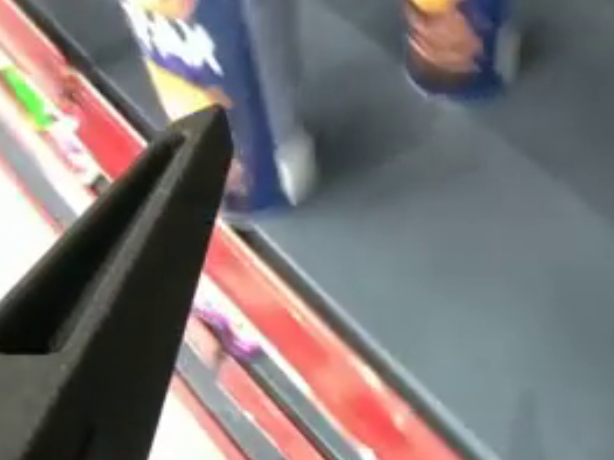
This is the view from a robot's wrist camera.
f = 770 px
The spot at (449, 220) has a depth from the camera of 39.4cm.
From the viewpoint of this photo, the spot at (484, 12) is 37.8cm away.
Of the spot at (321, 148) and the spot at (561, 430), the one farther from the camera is the spot at (321, 148).
